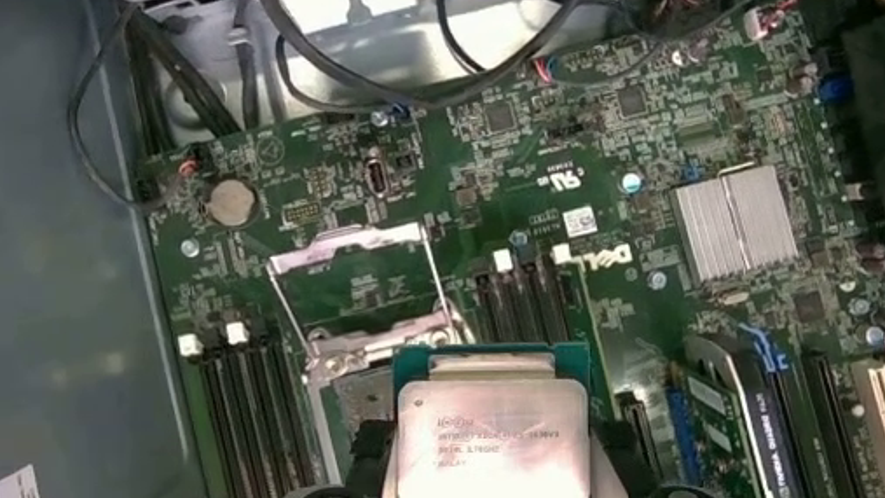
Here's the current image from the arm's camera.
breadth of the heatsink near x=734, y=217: 0.04 m.
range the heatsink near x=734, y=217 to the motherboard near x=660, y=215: 0.03 m.
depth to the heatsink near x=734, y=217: 0.29 m.
